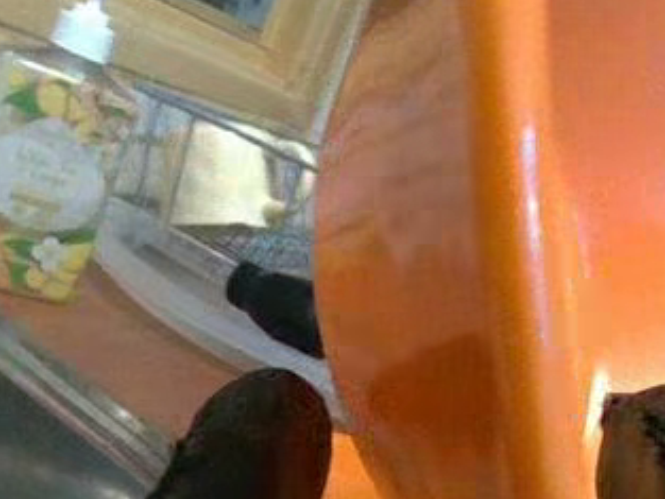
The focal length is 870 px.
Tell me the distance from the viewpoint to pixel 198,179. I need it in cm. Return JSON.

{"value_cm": 59.5}

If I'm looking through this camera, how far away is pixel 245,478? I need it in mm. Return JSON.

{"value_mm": 75}

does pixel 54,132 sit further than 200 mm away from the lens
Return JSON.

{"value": true}

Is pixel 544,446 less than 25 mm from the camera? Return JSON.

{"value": false}

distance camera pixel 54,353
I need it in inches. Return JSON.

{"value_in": 16.5}

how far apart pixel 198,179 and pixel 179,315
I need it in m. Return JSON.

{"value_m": 0.130}

